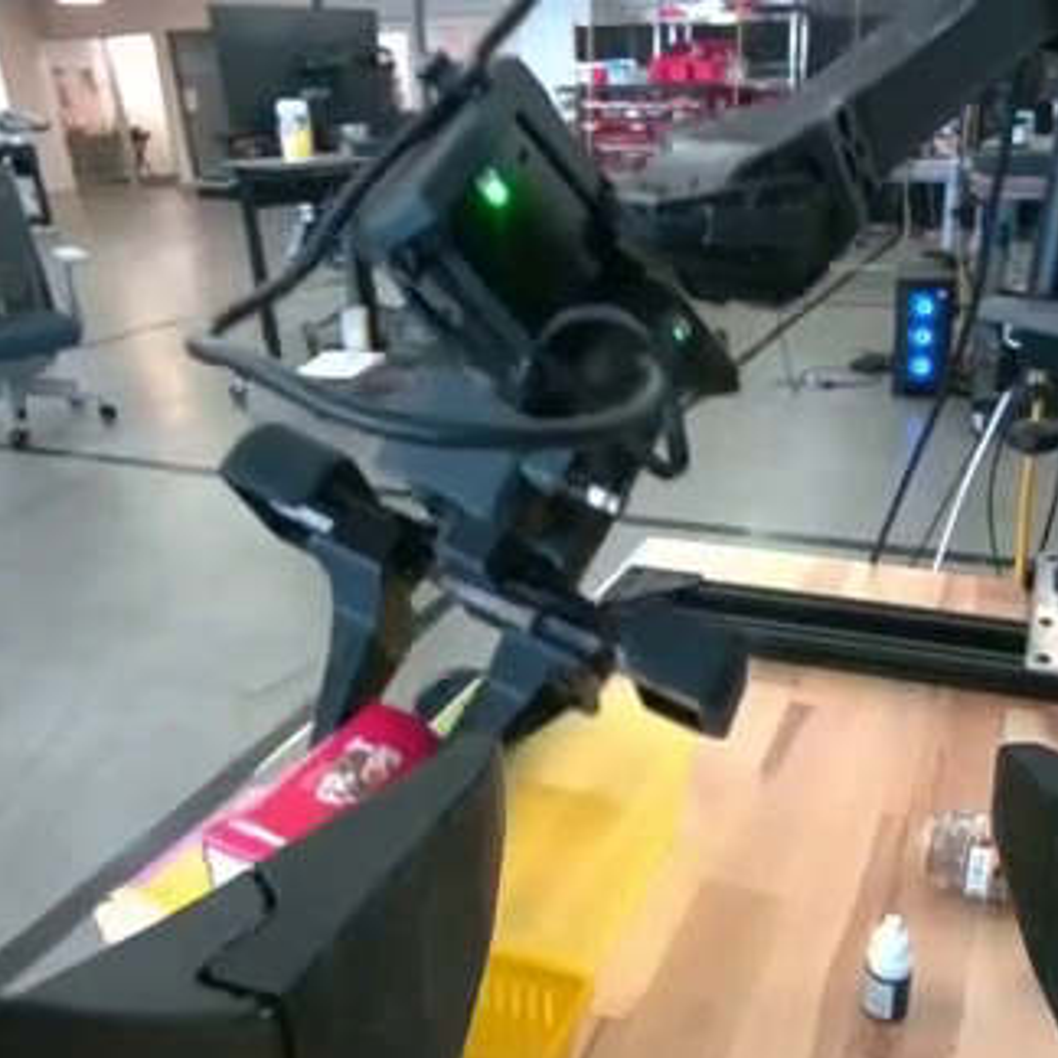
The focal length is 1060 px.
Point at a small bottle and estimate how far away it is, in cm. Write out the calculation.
Location: (889, 958)
Opposite edges: (883, 1020), (894, 916)
Span in the image = √((894 − 883)² + (1020 − 916)²) = 105 px
True span ≈ 4.5 cm
Depth = focal length × true span / span in the image = 1060 × 4.5 / 105 = 45.4 cm
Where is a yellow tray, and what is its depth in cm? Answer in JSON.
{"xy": [533, 994], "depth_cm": 40.5}
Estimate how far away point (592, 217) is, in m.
0.350
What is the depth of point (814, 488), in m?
3.399
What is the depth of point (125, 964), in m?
0.061
